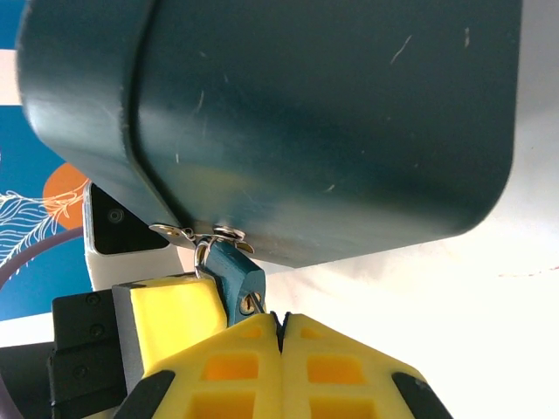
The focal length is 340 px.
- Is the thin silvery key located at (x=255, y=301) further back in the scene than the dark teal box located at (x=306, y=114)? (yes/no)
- Yes.
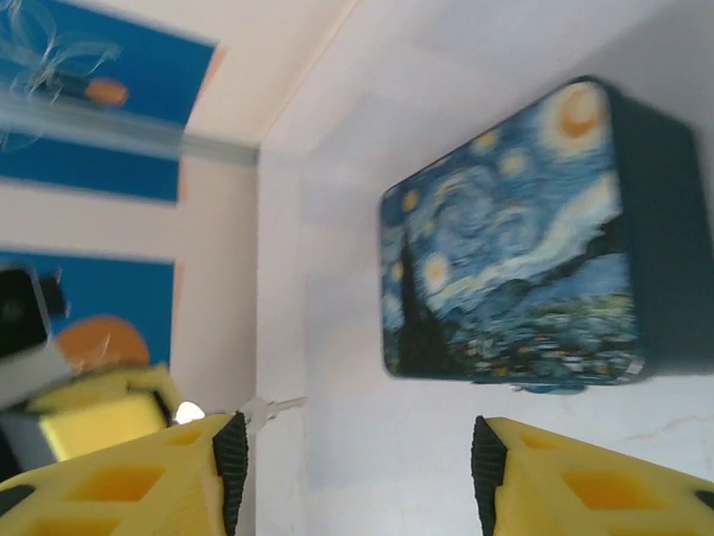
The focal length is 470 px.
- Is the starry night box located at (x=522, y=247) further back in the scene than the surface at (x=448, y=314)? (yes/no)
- No.
